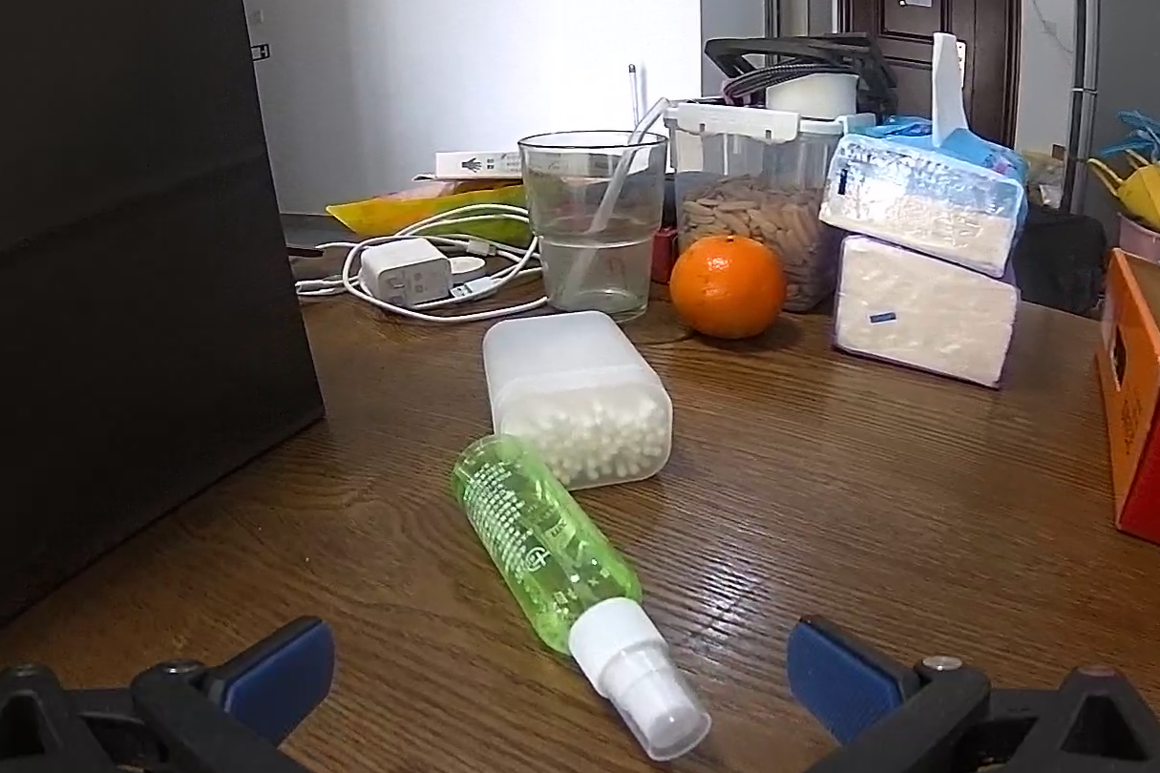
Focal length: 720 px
Operator: Which object lies further away from the lens, the orange at pixel 727,290 or the green bottle at pixel 574,587?
Robot: The orange
Operator: What width must the gripper clear to close on the orange at pixel 727,290?
Robot: Approx. 6.4 cm
Operator: Before the grasp: does the green bottle at pixel 574,587 fit within a 1.3 cm grip aperture? True or false?
Robot: False
